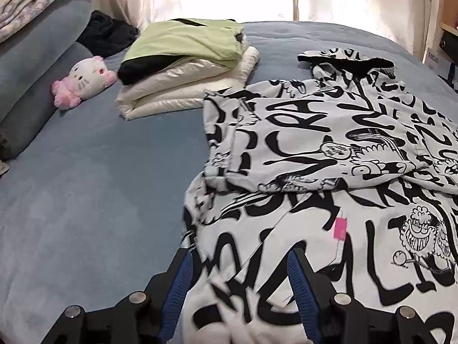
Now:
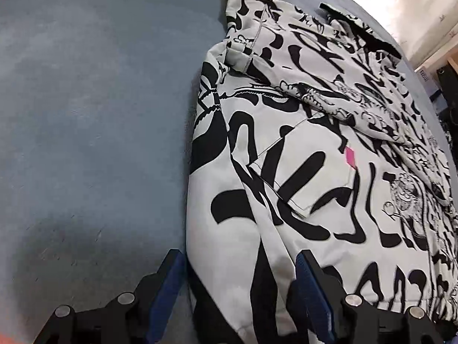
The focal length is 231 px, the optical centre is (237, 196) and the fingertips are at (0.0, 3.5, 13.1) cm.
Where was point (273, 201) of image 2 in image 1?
[253, 302]
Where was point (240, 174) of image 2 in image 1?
[216, 292]
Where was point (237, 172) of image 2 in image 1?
[214, 290]
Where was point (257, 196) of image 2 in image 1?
[230, 305]
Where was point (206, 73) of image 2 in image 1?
[185, 218]
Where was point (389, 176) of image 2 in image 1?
[398, 220]
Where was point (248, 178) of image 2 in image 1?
[223, 293]
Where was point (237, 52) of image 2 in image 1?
[212, 178]
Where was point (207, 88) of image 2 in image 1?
[185, 232]
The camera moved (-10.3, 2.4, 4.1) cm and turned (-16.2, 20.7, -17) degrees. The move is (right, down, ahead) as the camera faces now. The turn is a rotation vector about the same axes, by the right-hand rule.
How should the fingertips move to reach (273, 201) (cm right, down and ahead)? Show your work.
Match in image 1: (253, 302)
Lens distortion: small
With the camera's turn undone = (253, 302) rotated by (16.2, -20.7, 17) degrees = (148, 222)
Disparity in x = 148 - 273 = -125 px
Pixels from centre = 148 - 237 = -89 px
Depth = (focal length * move right - pixels from centre * move ahead) / disparity = (231 * (-10.3) - (-89) * 4.1) / (-125) = (-2379.3 - (-364.9)) / (-125) = -2014.4 / (-125) = 16.1 cm
Right of the camera = (x - centre x) * depth / focal length = (273 - 237) * 16.1 / 231 = 2.5 cm
Down from the camera = (y - centre y) * depth / focal length = (201 - 196) * 16.1 / 231 = 0.3 cm
Offset = (right, down, depth) - fingertips = (2.5, 0.3, 16.1) - (0.0, 3.5, 13.1) = (2.5, -3.2, 3.0) cm
If I closed now, would that point be between the fingertips? no
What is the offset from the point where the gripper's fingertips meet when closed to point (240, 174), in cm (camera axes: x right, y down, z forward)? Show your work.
Match in image 1: (216, 292)
Lens distortion: small
With the camera's turn undone = (216, 292) rotated by (16.2, -20.7, 17) degrees = (110, 206)
Disparity in x = 110 - 240 = -130 px
Pixels from centre = 110 - 237 = -127 px
Depth = (focal length * move right - pixels from centre * move ahead) / disparity = (231 * (-10.3) - (-127) * 4.1) / (-130) = (-2379.3 - (-520.7)) / (-130) = -1858.6 / (-130) = 14.3 cm
Right of the camera = (x - centre x) * depth / focal length = (240 - 237) * 14.3 / 231 = 0.2 cm
Down from the camera = (y - centre y) * depth / focal length = (174 - 196) * 14.3 / 231 = -1.4 cm
Offset = (right, down, depth) - fingertips = (0.2, -1.4, 14.3) - (0.0, 3.5, 13.1) = (0.2, -4.9, 1.2) cm
If I closed now, would that point be between the fingertips? no
